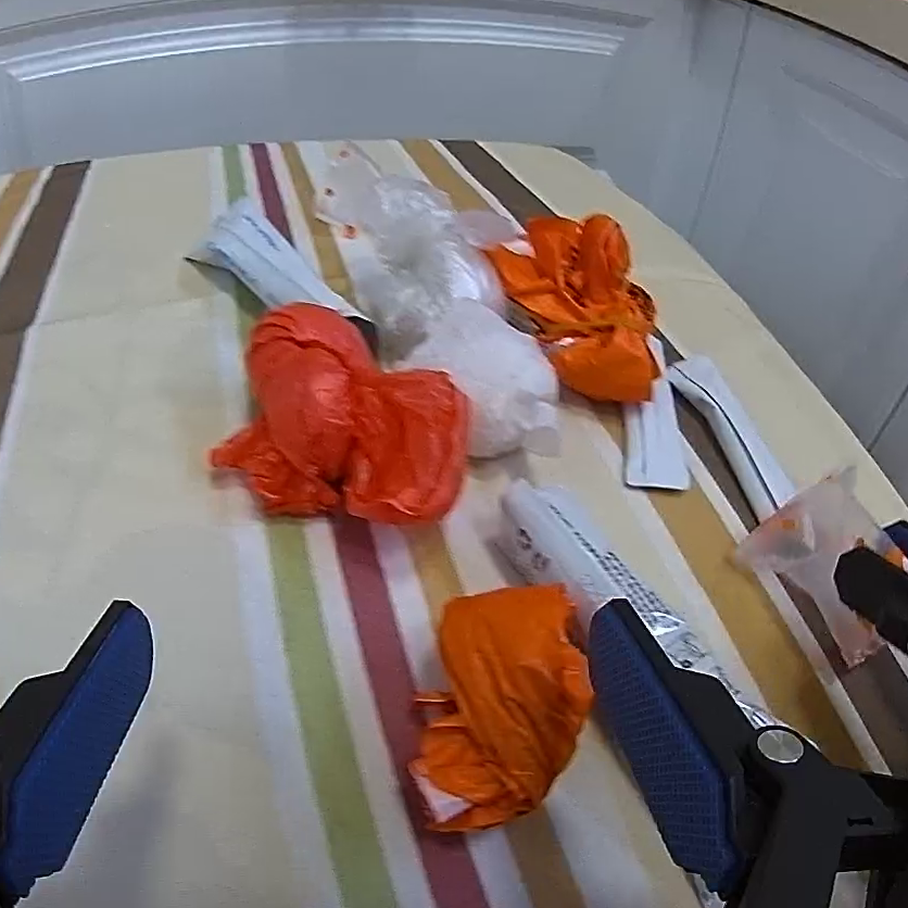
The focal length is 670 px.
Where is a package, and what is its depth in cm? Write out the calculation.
Location: (476, 345)
Opposite edges: (439, 318), (546, 455)
Span in the image = √((546 − 439)² + (455 − 318)²) = 174 px
True span ≈ 5.9 cm
Distance from the camera = focal length × true span ÷ span in the image = 670 × 5.9 ÷ 174 = 22.7 cm
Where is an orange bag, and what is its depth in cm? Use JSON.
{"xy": [349, 429], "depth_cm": 18.8}
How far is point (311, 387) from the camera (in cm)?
19.1
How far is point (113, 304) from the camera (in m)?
0.287
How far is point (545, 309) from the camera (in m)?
0.247
